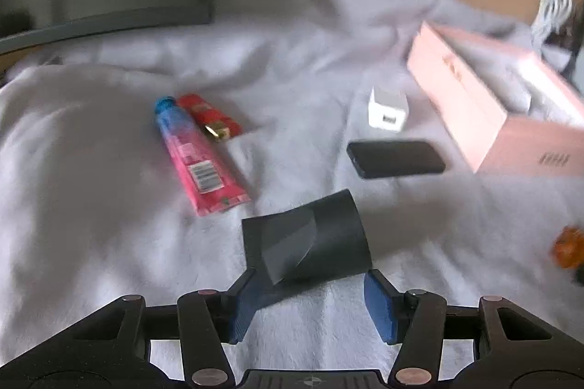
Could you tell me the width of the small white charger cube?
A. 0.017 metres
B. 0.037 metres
B.
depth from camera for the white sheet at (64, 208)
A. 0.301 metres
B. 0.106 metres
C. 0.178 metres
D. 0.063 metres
C.
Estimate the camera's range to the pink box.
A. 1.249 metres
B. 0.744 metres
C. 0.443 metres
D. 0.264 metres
D.
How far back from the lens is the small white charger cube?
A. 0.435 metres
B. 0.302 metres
B.
